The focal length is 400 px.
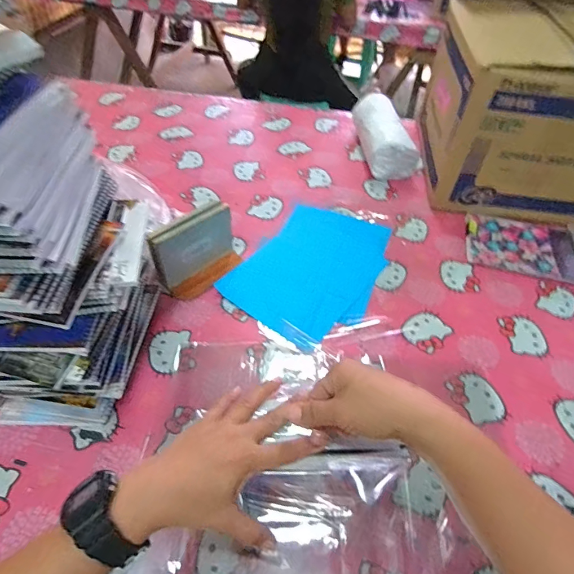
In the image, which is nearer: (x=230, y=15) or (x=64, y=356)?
(x=64, y=356)

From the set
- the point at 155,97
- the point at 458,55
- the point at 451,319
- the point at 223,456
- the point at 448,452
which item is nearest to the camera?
the point at 448,452

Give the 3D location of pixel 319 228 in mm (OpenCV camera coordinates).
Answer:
(66, -119, 814)

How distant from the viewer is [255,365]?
639 millimetres

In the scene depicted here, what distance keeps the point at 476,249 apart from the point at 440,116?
304mm

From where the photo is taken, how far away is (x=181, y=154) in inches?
40.02

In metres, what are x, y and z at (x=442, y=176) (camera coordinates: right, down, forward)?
(0.331, -0.235, 0.855)

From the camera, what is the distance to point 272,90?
1.74 meters

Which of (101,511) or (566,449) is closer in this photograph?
(101,511)

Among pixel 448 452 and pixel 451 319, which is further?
pixel 451 319

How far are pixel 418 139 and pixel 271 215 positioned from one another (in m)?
0.50

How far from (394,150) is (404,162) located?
48 millimetres

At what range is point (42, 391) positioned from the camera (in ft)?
1.84

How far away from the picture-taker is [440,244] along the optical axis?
2.730 ft

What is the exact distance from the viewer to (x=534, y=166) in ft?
2.60

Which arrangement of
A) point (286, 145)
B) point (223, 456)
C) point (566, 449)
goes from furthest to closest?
1. point (286, 145)
2. point (566, 449)
3. point (223, 456)

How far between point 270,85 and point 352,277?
1309 mm

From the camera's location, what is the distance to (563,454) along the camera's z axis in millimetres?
565

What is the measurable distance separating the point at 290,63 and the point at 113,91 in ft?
2.58

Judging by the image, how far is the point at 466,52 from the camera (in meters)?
0.75

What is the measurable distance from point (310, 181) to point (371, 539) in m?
0.73

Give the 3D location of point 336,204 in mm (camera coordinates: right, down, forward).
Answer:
(114, -189, 915)

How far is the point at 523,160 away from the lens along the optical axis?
786 millimetres
